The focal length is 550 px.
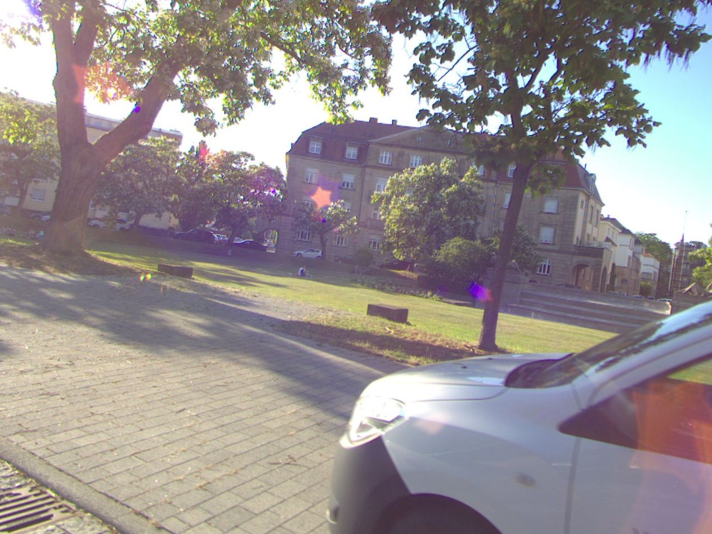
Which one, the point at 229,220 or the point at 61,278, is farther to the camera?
the point at 229,220

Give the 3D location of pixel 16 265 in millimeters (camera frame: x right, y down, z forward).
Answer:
(-7705, -34, 12802)

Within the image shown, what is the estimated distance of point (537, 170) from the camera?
384 inches

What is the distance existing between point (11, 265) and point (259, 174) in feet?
155

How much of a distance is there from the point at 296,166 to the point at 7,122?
194ft

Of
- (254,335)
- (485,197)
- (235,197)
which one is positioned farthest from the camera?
(485,197)

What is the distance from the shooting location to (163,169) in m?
56.7

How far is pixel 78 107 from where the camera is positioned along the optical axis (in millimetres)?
14014

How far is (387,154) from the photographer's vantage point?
261 ft

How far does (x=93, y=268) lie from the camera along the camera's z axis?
13414 mm

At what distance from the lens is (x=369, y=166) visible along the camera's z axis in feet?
260

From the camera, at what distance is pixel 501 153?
8332 mm

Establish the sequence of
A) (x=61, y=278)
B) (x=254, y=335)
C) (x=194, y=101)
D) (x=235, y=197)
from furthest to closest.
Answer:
1. (x=235, y=197)
2. (x=194, y=101)
3. (x=61, y=278)
4. (x=254, y=335)

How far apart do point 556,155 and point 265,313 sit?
5686 mm

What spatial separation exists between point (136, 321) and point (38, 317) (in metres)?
1.23

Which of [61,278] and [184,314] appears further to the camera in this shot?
[61,278]

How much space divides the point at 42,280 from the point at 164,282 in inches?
103

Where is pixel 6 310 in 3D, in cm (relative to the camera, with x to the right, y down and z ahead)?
(-485, 58, 785)

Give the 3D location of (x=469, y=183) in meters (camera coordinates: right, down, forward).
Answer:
(12.96, -9.12, 62.03)

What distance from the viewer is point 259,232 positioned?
79142 mm

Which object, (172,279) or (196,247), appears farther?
(196,247)

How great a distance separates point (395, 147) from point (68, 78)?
222 ft

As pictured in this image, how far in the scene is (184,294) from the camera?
38.1 ft
